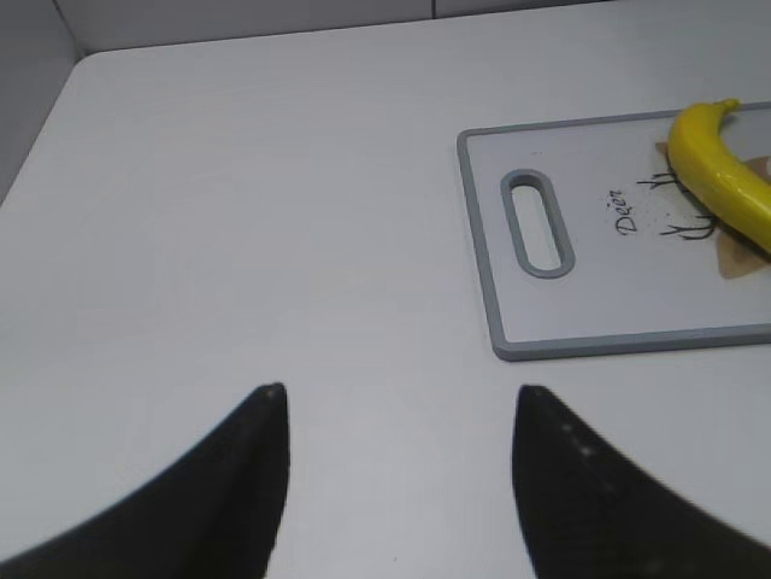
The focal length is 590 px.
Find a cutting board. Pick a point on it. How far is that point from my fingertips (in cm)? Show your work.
Where the fingertips would meet: at (399, 432), depth ~ 12.0 cm
Cutting board: at (506, 303), depth ~ 39.7 cm
Forward = object depth - fingertip depth = 39.7 - 12.0 = 27.7 cm
Right of the fingertips ~ 7.7 cm
Down from the fingertips ~ -1.1 cm
Straight-line distance = sqrt(forward**2 + right**2 + down**2) = sqrt(27.7**2 + 7.7**2 + (-1.1)**2) = 28.8 cm
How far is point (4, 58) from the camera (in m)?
0.529
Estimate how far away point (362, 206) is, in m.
0.474
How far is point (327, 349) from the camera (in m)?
0.392
